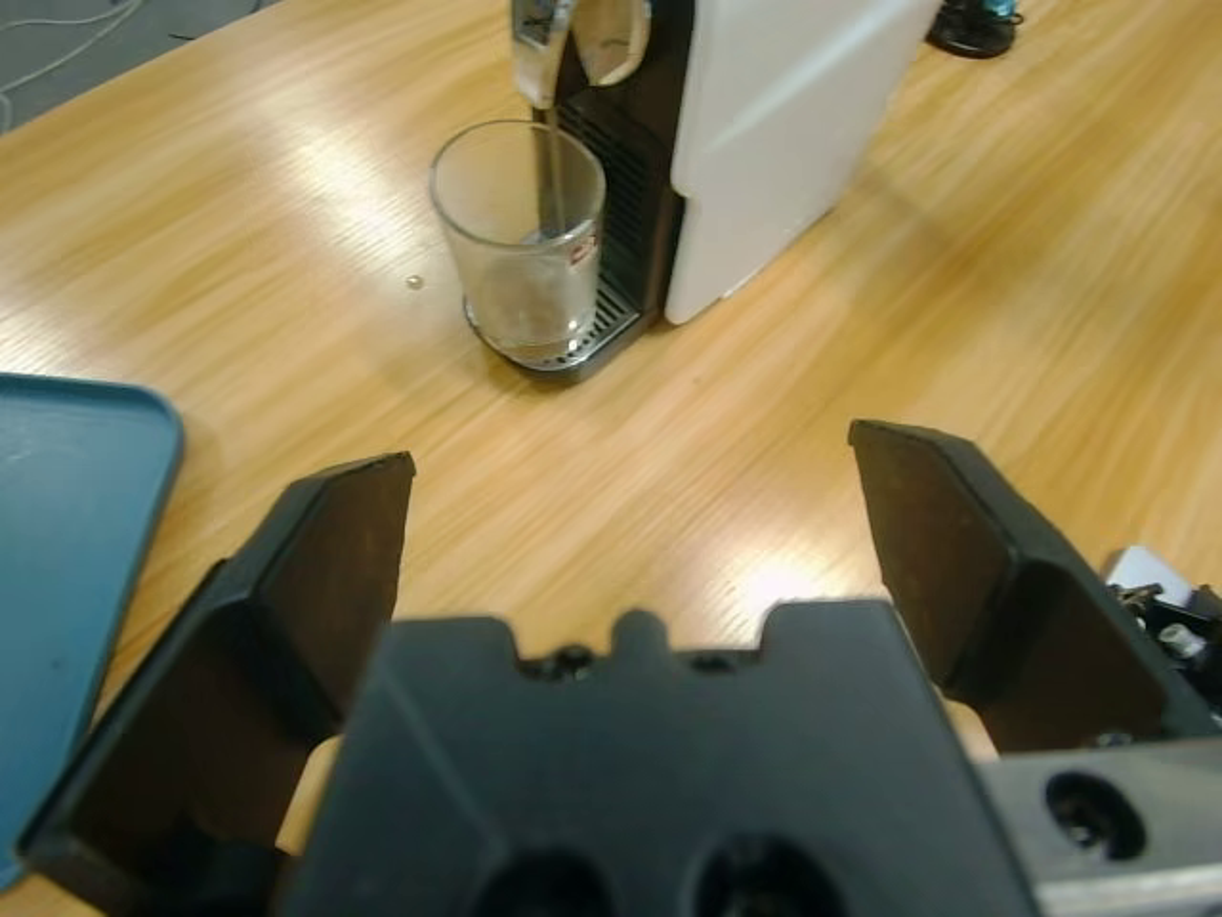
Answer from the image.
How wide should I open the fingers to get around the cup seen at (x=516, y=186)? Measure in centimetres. approximately 6.3 cm
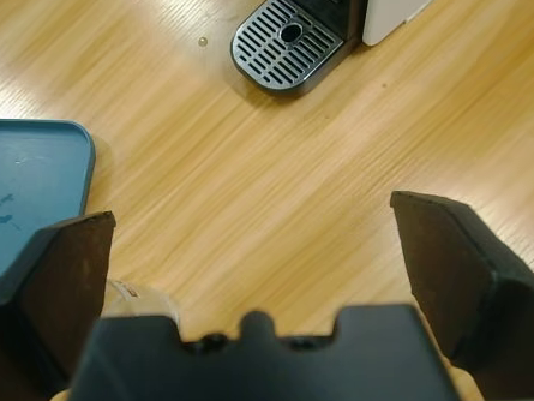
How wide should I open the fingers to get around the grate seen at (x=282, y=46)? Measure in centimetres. approximately 7.4 cm
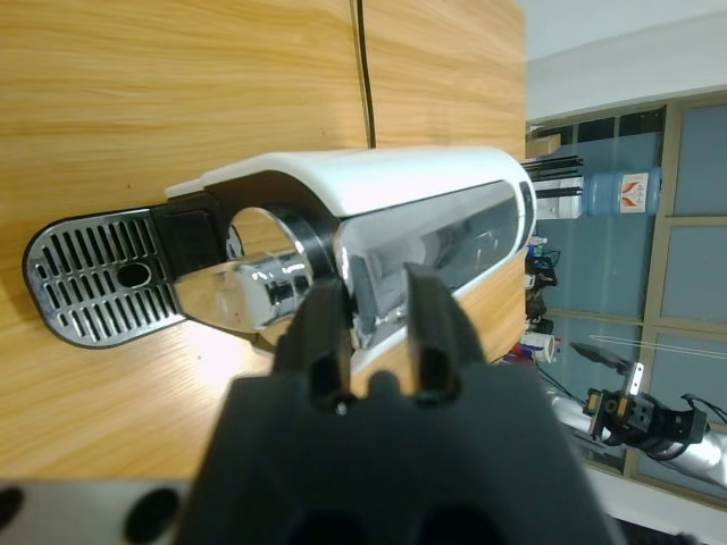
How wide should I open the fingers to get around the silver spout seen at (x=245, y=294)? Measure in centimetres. approximately 2.8 cm
